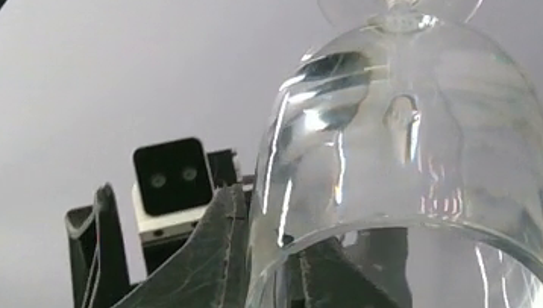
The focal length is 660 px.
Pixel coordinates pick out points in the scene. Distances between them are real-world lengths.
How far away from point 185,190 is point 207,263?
0.890 ft

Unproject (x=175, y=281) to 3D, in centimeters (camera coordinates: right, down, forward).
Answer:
(-1.4, 1.8, 9.6)

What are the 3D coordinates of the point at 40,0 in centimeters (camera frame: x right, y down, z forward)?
(-29.8, -19.8, 84.5)

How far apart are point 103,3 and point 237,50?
183 mm

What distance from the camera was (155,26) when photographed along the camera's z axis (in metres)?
0.835

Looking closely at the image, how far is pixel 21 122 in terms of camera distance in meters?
0.852

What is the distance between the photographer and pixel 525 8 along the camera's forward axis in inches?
31.60

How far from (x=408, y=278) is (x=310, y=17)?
2.332ft

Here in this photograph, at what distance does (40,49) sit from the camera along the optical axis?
0.847 metres

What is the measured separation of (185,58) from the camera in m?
0.833

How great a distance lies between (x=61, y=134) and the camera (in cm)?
84.8

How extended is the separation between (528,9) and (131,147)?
52.8cm

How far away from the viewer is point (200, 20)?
2.726 ft

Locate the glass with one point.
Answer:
(410, 154)

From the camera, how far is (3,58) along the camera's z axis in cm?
85.1
